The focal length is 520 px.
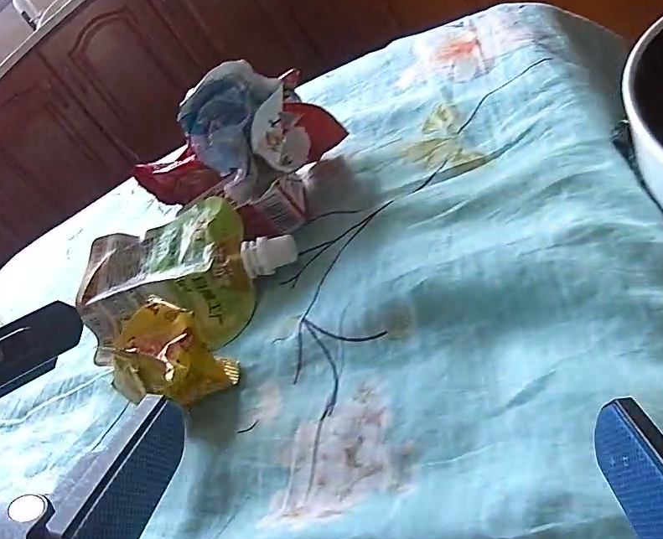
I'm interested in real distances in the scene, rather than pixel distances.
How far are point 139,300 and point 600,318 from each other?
0.233 meters

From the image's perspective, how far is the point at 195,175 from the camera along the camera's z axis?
0.309m

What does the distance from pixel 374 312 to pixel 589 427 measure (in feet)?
0.335

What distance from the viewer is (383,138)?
300 mm

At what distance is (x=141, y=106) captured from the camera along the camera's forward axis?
55.57 inches

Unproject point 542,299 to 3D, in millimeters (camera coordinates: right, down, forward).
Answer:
(72, 11, 166)

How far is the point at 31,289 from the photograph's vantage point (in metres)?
0.535

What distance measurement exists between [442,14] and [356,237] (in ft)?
3.022

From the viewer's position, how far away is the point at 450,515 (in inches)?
5.31

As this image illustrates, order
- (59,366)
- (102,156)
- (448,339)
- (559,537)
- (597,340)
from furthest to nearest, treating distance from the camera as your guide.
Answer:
(102,156)
(59,366)
(448,339)
(597,340)
(559,537)

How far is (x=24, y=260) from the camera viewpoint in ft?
2.117

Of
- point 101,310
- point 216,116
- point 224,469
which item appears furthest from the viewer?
point 101,310

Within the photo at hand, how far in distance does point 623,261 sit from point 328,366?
0.120 m

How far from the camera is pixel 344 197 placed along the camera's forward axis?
0.283 metres

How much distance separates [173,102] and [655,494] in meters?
1.570

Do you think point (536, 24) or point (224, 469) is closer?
point (224, 469)

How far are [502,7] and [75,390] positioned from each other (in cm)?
42.1

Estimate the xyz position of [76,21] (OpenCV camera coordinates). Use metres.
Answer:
(-0.754, -0.698, 1.234)

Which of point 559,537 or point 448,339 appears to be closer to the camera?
point 559,537

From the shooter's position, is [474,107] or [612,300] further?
[474,107]

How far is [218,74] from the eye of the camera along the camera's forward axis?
0.790 feet

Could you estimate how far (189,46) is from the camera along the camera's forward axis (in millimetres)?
1397

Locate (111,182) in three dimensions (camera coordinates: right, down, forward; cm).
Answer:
(-67.8, -25.8, 146.0)
